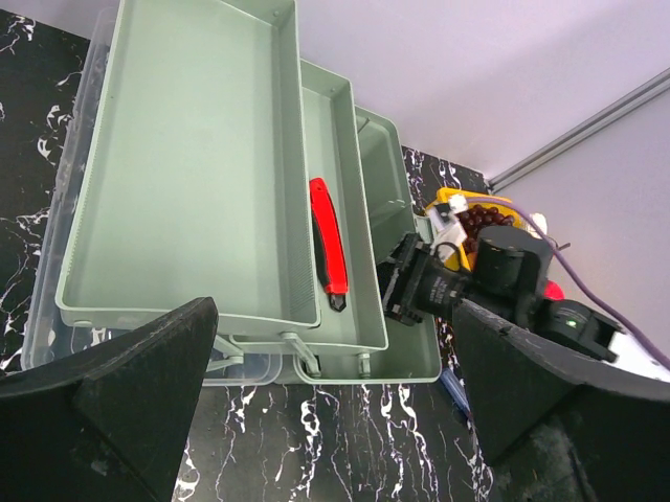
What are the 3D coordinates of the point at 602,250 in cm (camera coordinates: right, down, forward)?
(55.5, -0.9, 84.3)

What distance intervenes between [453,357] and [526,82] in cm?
52.2

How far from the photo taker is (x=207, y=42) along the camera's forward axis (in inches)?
16.24

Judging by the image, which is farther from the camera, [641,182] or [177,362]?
[641,182]

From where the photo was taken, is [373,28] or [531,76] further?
[531,76]

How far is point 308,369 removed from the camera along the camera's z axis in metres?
0.432

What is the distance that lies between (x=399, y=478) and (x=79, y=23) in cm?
75.5

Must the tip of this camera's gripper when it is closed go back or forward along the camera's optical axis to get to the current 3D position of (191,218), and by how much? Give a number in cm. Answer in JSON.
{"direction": "forward", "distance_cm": 17.9}

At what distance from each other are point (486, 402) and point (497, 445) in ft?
0.038

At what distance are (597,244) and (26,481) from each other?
99.4cm

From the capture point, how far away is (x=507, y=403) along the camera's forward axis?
102 mm

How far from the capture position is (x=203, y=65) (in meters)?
0.397

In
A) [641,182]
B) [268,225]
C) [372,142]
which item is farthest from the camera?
[641,182]

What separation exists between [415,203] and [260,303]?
55.6cm

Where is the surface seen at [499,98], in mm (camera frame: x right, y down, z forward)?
(315, -301, 782)

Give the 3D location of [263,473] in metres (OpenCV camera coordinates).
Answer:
(-0.084, 0.251, 0.466)

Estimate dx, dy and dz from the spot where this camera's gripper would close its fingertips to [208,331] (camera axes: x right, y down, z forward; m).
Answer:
(-0.042, 0.007, -0.008)

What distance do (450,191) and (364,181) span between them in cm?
19.0

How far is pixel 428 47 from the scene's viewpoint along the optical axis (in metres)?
0.647

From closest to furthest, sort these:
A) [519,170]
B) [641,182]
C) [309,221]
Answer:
[309,221] < [641,182] < [519,170]

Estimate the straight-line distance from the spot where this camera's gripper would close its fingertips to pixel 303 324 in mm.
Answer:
153

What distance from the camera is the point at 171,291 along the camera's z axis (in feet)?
0.975

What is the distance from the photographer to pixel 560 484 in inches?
3.07

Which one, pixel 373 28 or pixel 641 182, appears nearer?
pixel 373 28

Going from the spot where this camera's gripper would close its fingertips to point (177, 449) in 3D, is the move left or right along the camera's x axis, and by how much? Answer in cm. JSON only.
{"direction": "left", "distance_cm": 4.3}

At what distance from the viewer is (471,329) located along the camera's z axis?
0.128m

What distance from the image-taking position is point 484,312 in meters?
0.127
